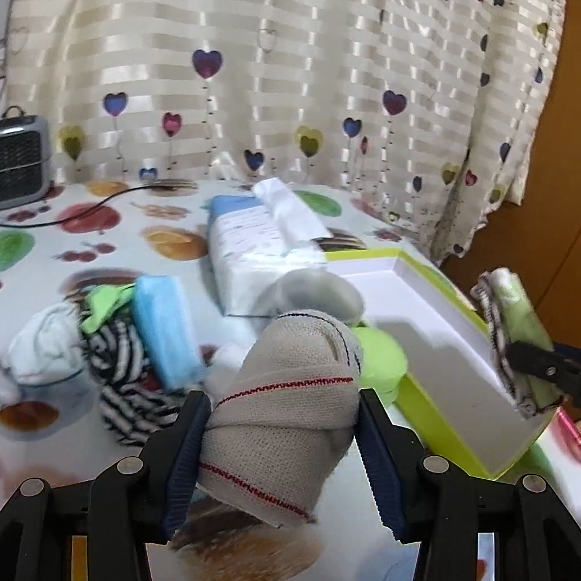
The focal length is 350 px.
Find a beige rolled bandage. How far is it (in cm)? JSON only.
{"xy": [286, 404], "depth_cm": 9.7}
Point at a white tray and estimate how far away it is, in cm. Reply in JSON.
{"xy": [444, 359], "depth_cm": 32.6}
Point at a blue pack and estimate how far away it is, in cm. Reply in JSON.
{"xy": [166, 331], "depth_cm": 23.0}
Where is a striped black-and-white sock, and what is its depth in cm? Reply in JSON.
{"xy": [123, 365], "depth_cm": 20.9}
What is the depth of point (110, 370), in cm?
20.9
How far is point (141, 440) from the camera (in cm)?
18.3
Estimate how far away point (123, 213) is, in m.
0.43
